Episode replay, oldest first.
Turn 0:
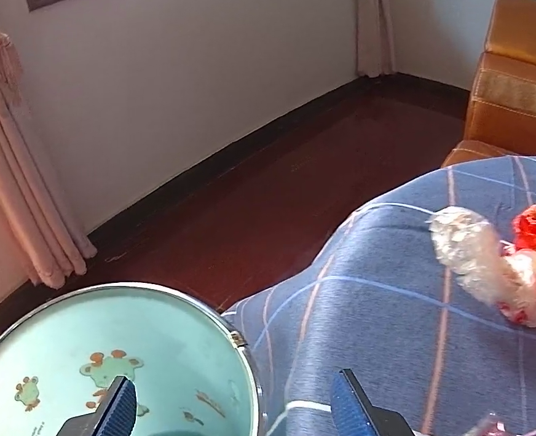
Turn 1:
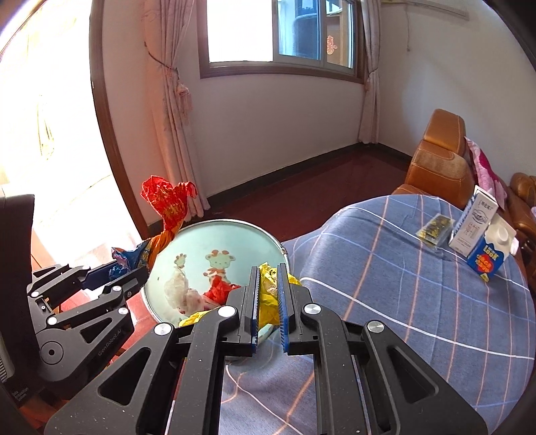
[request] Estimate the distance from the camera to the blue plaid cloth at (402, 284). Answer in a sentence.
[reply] The depth of the blue plaid cloth at (402, 284) is 0.239 m.
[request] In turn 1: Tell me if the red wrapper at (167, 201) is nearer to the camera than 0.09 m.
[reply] No
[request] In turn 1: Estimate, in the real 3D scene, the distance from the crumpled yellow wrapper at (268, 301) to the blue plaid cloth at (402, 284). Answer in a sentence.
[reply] In the real scene, the crumpled yellow wrapper at (268, 301) and the blue plaid cloth at (402, 284) are separated by 0.240 m, point to point.
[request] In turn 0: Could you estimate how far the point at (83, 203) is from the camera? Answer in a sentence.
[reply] The distance between the lens and the point at (83, 203) is 1.114 m.
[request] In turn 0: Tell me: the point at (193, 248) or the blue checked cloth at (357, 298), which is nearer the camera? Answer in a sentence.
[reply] When the point at (193, 248) and the blue checked cloth at (357, 298) are compared by distance to the camera, the closer is the blue checked cloth at (357, 298).
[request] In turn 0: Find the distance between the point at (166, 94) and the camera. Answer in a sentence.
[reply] Along the camera's viewing axis, the point at (166, 94) is 1.255 m out.
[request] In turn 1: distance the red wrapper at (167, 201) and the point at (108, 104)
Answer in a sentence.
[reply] The estimated distance from the point at (108, 104) to the red wrapper at (167, 201) is 0.906 m.
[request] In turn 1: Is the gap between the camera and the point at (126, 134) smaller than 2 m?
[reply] Yes
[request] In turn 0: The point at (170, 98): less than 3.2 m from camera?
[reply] Yes
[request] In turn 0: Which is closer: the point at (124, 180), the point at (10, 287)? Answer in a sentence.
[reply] Weighing the point at (124, 180) against the point at (10, 287) for camera distance, the nearer is the point at (10, 287).
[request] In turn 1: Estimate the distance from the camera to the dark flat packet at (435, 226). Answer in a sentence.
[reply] Looking through the camera, the dark flat packet at (435, 226) is about 0.305 m away.
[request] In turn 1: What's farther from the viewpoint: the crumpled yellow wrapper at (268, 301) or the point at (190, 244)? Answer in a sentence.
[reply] Of the pair the crumpled yellow wrapper at (268, 301) and the point at (190, 244), the one farther out is the point at (190, 244).
